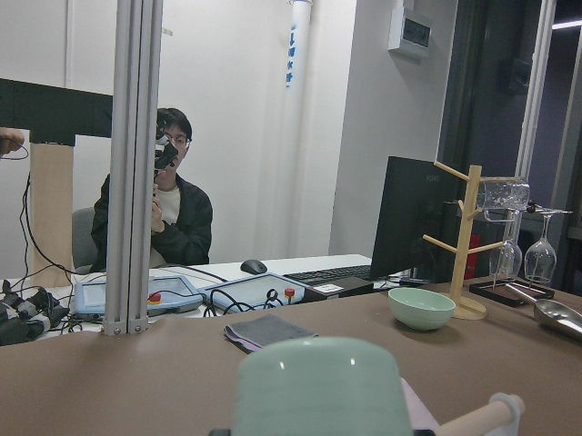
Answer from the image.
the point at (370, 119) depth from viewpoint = 2.64 m.
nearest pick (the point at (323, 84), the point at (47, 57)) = The point at (47, 57).
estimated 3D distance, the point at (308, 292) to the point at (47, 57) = 2.00 m.
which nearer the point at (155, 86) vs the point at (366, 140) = The point at (155, 86).
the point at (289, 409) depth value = 0.13 m.
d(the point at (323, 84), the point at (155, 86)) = 2.13 m.
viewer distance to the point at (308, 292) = 1.17 m.
